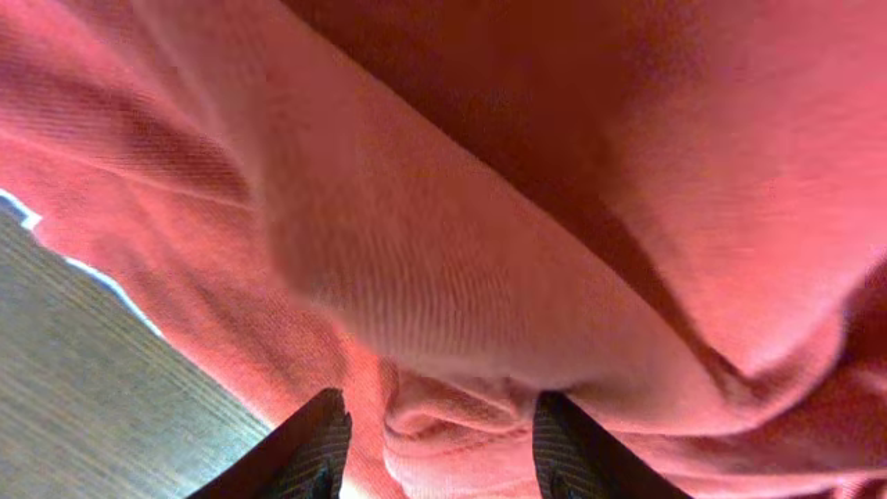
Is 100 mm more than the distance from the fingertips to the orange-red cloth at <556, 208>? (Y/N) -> Y
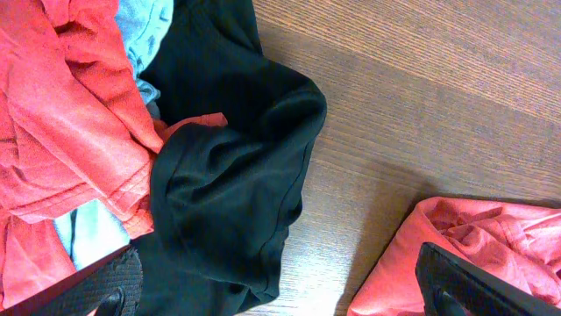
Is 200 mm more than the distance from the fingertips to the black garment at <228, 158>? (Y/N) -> Y
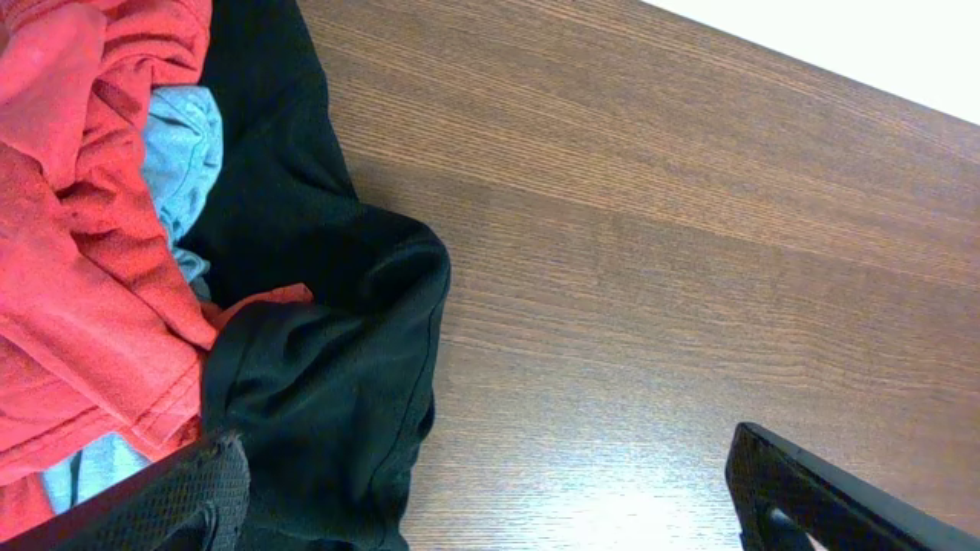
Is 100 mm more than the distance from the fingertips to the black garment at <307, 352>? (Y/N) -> N
